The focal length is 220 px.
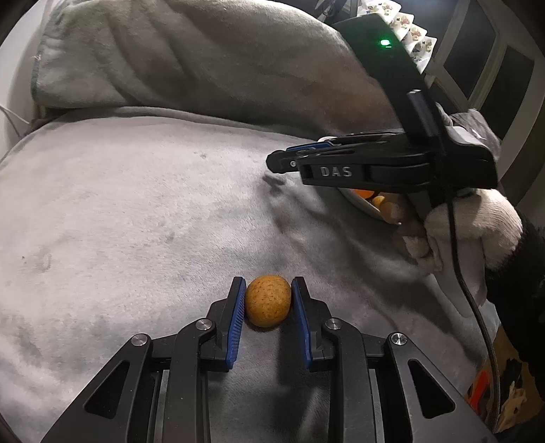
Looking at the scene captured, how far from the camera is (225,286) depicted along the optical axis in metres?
0.127

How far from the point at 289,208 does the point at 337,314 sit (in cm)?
10.4

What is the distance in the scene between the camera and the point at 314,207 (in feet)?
0.700

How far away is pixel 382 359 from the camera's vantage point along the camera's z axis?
6.2 centimetres

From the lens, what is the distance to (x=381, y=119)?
0.333 meters

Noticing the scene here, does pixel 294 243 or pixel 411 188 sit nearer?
pixel 411 188

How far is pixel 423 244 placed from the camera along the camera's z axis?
0.424ft

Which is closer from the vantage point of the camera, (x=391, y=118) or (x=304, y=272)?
(x=304, y=272)

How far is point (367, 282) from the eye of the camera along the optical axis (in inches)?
6.52

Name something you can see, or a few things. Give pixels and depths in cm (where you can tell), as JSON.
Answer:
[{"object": "window", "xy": [484, 56]}, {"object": "grey blanket", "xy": [132, 222], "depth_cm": 13.4}, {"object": "small speckled orange fruit", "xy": [267, 304], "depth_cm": 10.3}]

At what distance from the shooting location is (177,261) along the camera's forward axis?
128mm

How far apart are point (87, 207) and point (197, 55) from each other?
21.5cm

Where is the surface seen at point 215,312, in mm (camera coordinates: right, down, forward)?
(-26, 41, 89)

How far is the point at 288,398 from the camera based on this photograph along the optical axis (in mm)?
88

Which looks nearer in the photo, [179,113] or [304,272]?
[304,272]

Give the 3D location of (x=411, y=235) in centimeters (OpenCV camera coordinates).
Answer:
(10.2, 0.9, 13.5)

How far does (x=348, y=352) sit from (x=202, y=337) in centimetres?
5.4

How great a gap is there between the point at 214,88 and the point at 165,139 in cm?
9.9
